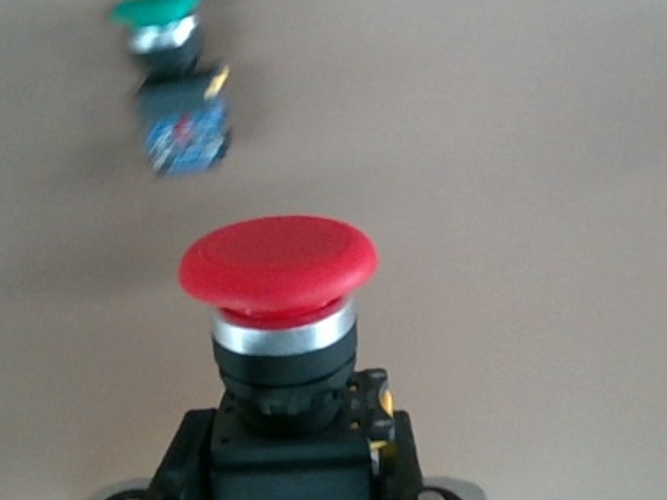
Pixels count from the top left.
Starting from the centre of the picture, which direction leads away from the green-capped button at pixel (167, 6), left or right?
right
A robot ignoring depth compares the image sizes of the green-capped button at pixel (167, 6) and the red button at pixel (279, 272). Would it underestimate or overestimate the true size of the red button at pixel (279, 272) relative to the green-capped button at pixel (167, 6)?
overestimate
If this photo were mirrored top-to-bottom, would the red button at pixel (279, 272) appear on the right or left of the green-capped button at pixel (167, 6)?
right
